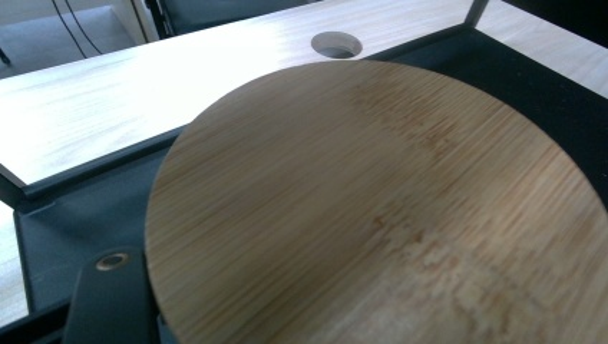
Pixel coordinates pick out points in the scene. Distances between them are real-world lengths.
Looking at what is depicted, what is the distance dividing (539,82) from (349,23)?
184 millimetres

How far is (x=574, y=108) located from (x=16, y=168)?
399 mm

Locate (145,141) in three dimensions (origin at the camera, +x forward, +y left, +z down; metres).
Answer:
(0.186, 0.095, -0.018)

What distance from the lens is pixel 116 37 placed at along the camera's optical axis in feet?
4.539

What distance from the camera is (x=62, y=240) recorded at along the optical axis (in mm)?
152

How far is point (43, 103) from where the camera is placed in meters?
0.227

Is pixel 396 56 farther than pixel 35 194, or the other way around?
pixel 396 56

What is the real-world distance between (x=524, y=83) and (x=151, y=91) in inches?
12.04

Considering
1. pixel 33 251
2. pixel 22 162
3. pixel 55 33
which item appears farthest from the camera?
pixel 55 33

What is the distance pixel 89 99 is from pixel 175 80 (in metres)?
0.064

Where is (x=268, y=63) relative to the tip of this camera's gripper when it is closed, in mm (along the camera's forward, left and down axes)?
(161, 41, -102)

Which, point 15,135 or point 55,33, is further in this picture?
point 55,33

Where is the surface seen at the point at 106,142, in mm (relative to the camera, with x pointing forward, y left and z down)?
(208, 132, -19)

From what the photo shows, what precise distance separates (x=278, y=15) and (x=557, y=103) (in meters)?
0.266

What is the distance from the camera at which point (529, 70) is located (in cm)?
27.2

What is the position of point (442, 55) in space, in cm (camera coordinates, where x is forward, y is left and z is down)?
(27.8, -12.6, -10.5)

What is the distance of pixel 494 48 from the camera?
11.46 inches

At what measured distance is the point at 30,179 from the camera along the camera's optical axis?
18.7 cm

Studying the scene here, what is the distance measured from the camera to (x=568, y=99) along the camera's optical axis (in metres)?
0.250

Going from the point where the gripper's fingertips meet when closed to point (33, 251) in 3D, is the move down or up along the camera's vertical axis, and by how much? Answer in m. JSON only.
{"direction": "down", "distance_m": 0.032}

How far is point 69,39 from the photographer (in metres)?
1.371

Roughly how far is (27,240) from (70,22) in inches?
61.97

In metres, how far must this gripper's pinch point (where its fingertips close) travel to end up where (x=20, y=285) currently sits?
0.159

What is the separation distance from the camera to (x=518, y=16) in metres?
0.363

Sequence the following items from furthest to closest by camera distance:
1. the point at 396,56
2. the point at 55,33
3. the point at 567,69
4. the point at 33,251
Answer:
the point at 55,33
the point at 567,69
the point at 396,56
the point at 33,251

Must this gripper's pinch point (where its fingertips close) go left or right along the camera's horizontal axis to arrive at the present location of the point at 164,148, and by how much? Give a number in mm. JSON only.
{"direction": "left", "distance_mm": 96}

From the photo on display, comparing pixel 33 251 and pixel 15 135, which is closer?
pixel 33 251
